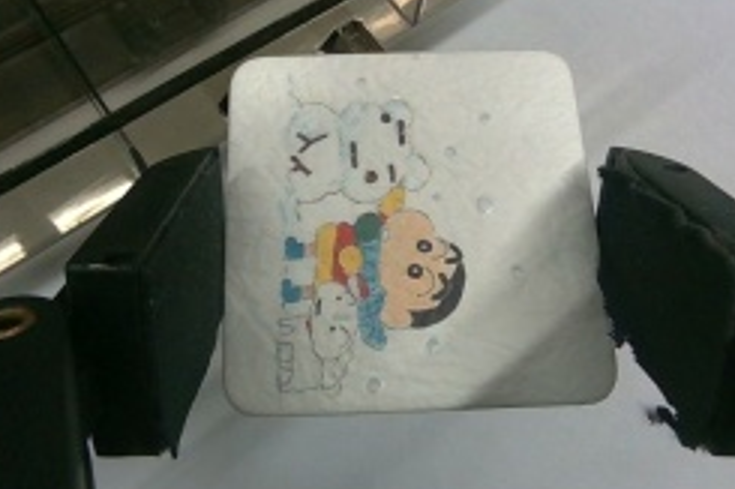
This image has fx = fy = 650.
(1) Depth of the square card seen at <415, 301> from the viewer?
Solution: Roughly 3.4 inches from the viewpoint.
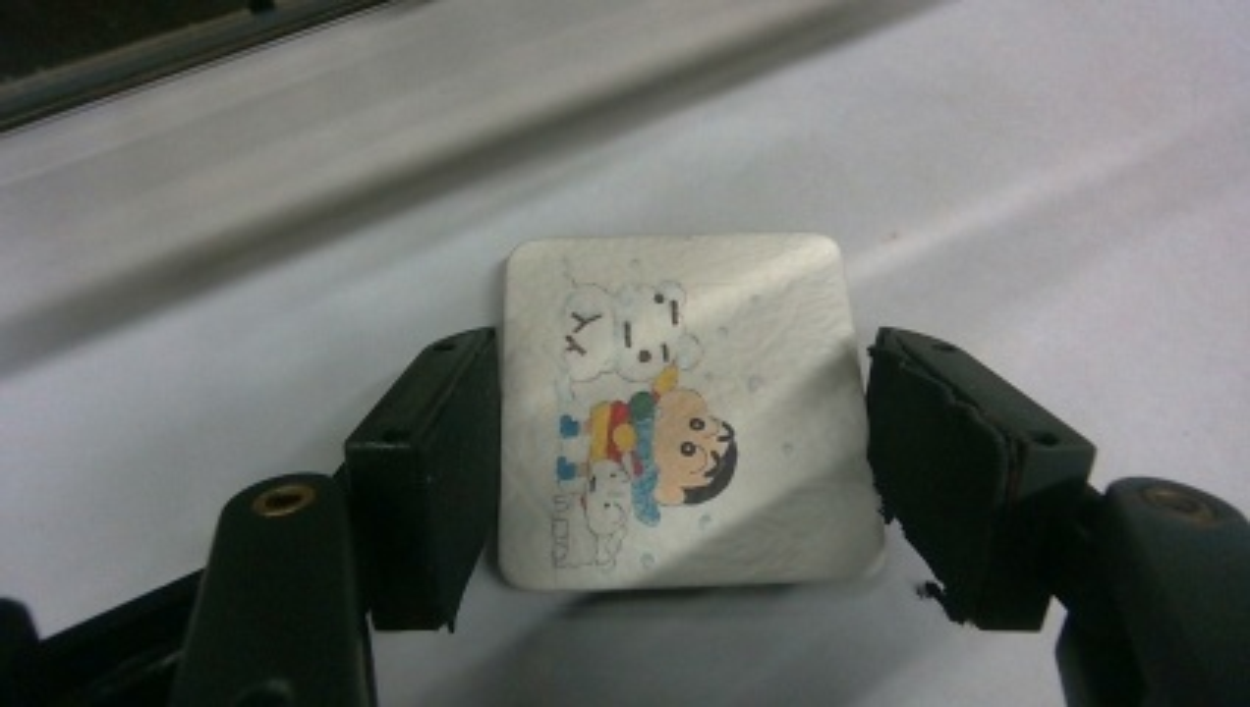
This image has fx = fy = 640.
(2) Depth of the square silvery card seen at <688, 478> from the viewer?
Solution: Roughly 3.4 inches from the viewpoint.
